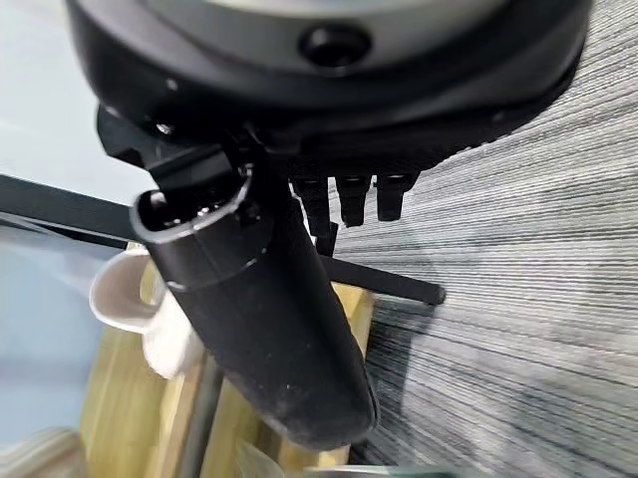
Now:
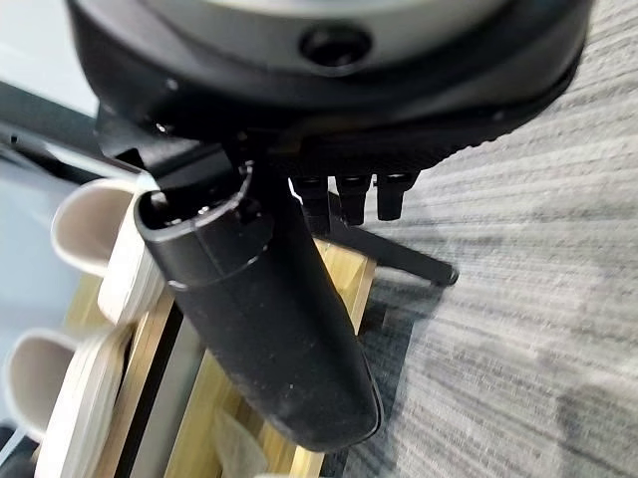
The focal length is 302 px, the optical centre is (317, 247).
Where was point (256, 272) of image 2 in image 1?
on the gripper
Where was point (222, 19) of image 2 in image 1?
on the gripper
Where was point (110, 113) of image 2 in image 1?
on the gripper
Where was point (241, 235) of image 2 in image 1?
on the gripper
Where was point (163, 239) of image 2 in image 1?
on the gripper
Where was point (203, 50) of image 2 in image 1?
on the gripper
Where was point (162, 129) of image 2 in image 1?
on the gripper
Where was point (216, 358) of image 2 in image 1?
on the gripper
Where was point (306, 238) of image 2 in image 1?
on the gripper
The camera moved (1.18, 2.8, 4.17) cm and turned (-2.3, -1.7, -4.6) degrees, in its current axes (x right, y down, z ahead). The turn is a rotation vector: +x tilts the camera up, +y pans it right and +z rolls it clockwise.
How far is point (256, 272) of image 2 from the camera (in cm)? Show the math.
In image 1: it moves with the camera, so can't triangulate
Depth ≈ 6.1 cm
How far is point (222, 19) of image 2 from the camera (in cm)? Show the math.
In image 1: it moves with the camera, so can't triangulate
Depth ≈ 3.8 cm
